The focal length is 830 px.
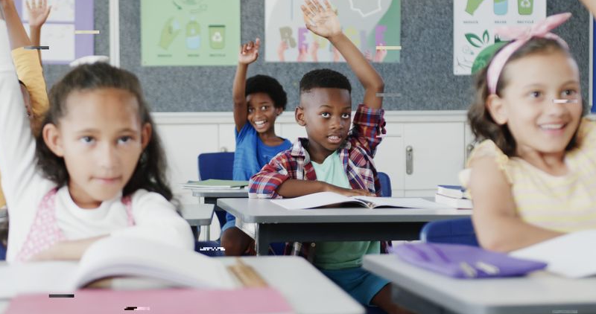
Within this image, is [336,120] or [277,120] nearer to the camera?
[336,120]

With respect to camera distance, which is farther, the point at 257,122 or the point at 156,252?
the point at 257,122

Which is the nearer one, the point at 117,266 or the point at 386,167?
the point at 117,266

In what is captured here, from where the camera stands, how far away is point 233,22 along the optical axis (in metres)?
4.35

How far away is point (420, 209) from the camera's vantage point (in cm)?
193

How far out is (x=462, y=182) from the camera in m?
1.33

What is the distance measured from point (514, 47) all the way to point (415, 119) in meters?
2.97

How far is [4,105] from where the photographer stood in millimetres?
1185

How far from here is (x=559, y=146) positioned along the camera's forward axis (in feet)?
4.26

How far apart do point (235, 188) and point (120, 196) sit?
5.02ft

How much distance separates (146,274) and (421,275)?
315mm

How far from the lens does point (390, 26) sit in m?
4.44

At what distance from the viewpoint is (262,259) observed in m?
1.11

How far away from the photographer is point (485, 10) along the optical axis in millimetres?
4517

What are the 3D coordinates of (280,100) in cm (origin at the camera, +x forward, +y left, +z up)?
(360, 8, 24)

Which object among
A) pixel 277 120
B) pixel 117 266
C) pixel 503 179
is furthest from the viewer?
pixel 277 120

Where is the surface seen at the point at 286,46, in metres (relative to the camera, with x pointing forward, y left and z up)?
(4.38, 0.06, 0.58)

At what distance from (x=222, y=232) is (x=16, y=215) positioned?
1562 mm

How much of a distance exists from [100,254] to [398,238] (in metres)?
1.15

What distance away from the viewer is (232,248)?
101 inches

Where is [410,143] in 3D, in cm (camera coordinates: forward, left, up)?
(432, -58, 7)

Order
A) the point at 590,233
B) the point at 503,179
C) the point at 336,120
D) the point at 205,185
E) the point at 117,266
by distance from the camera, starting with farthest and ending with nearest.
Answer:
the point at 205,185 > the point at 336,120 > the point at 503,179 > the point at 590,233 > the point at 117,266

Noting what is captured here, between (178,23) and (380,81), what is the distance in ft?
6.94
